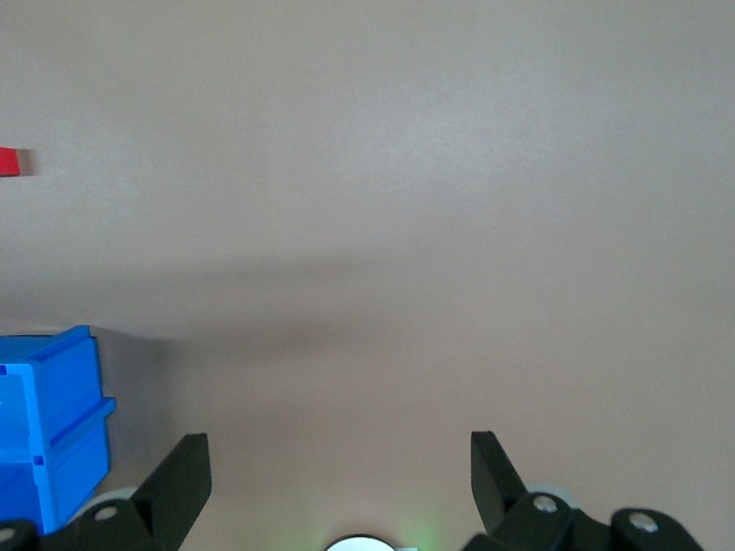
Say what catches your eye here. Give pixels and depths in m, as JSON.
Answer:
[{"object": "red cube", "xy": [7, 161], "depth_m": 0.605}, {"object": "blue bin", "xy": [46, 426], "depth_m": 0.531}]

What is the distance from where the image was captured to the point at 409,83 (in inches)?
23.34

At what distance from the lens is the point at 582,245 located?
0.626 meters

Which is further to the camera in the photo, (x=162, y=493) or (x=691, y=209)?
(x=691, y=209)

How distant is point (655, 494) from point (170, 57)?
0.964 metres

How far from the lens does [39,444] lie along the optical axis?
52.4 centimetres

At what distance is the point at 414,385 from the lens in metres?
0.668

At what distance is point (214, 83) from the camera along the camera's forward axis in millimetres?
598

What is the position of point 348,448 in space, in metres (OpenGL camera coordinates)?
(-0.034, -0.266, -0.689)

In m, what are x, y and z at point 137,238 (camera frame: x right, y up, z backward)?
(-0.336, 0.057, -0.638)

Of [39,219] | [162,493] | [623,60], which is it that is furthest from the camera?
[39,219]

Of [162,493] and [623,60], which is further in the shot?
[623,60]

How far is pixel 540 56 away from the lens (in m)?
0.584

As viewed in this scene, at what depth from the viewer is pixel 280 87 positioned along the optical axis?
598 mm

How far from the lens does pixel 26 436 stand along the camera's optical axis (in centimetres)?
68.2

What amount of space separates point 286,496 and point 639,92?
0.785m

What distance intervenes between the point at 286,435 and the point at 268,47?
561mm

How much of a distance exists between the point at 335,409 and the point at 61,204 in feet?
1.634
